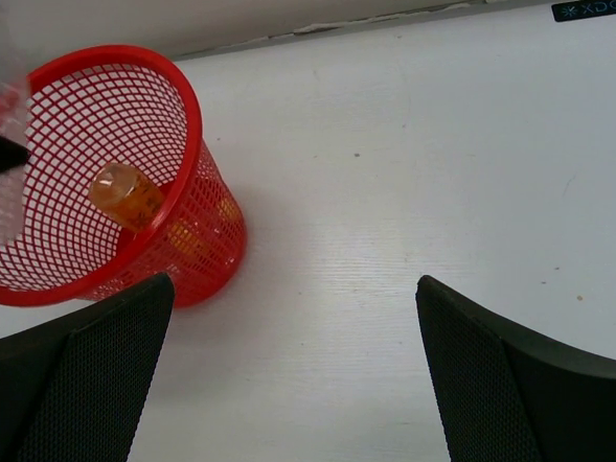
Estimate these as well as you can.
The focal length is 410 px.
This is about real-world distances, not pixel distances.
Going straight from the point at (586, 431) to the point at (377, 133) covers 51.8 cm.
A straight line from the point at (259, 94) to the point at (563, 149) would be 41.5 cm long.
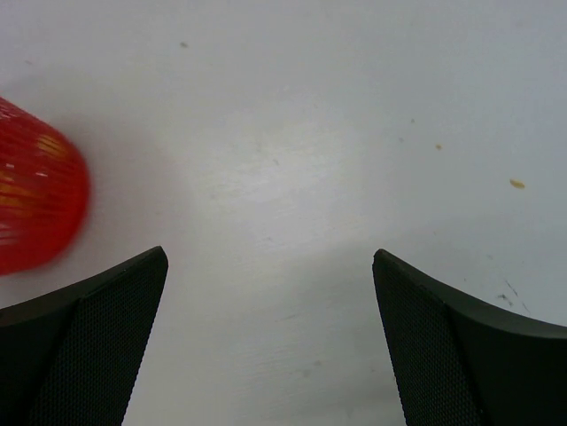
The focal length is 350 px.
Going straight from the point at (446, 407) to the point at (95, 40) covers 50.3 cm.
A straight line from the point at (444, 262) to the point at (542, 93) would be 18.6 cm long.
